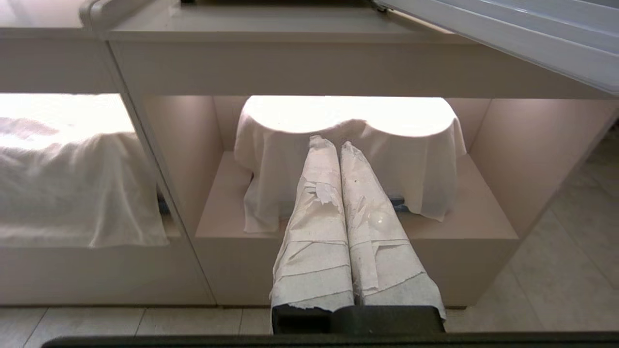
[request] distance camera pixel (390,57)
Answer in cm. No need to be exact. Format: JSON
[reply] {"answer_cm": 47}
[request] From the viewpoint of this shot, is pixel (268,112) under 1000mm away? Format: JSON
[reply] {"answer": true}
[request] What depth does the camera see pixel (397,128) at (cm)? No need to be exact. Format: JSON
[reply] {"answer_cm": 70}
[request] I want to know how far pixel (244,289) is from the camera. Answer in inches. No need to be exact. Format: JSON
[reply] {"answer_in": 38}
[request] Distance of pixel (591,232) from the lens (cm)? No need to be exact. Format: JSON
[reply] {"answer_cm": 131}
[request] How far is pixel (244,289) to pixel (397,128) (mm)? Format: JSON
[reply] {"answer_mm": 658}
